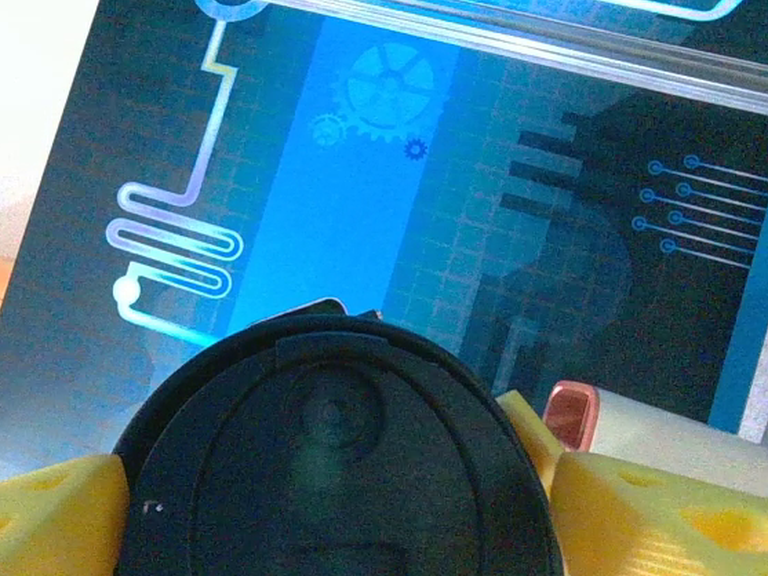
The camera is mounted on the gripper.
> Which way and how far, horizontally and vertically, to line the fingers up with the black plastic lid (cm)? Reply in plain English.
Move 0.3cm left and 0.4cm up.
